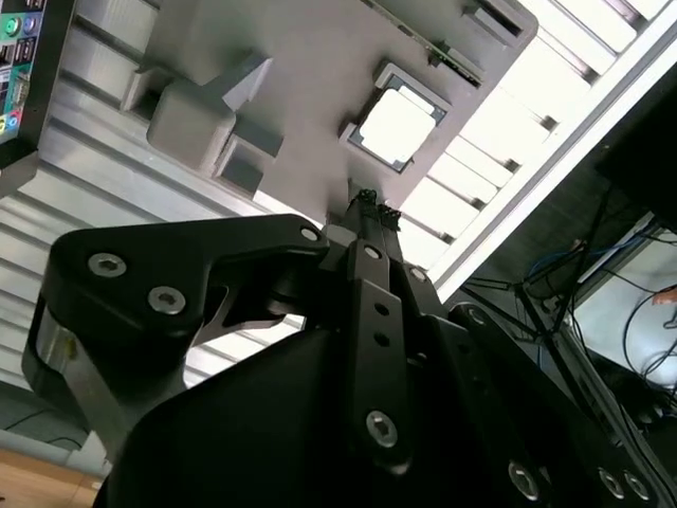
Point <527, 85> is 0.0 cm above the table.
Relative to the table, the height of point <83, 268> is 25.8 cm.
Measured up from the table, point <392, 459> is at 28.1 cm.
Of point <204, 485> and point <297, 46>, point <297, 46> is lower.
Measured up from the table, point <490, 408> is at 26.6 cm.
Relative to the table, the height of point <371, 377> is 26.6 cm.
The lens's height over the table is 31.5 cm.
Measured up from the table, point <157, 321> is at 26.5 cm.
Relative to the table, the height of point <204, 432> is 28.0 cm.
